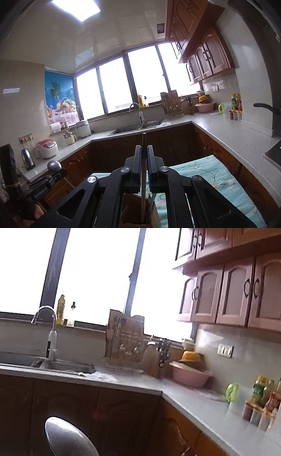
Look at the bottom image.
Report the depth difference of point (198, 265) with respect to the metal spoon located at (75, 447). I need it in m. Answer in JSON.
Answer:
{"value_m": 1.6}
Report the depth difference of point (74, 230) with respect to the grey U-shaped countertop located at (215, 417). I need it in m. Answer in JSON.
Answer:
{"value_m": 0.8}
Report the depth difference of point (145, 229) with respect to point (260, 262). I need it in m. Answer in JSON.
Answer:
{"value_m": 0.9}
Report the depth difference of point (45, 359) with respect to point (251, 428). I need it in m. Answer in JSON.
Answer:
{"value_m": 0.6}
